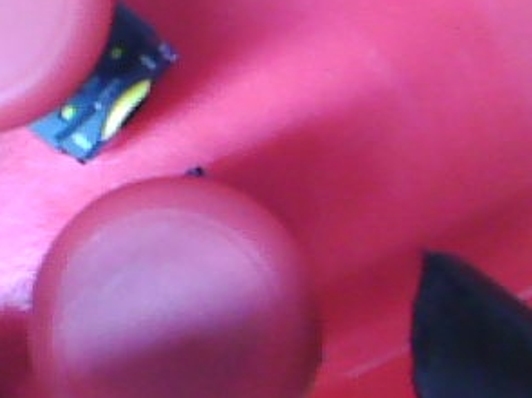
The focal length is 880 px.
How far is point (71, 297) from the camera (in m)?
0.115
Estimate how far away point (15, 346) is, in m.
0.191
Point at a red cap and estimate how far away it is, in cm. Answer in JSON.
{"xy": [174, 339], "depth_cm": 11.3}
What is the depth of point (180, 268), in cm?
11.4
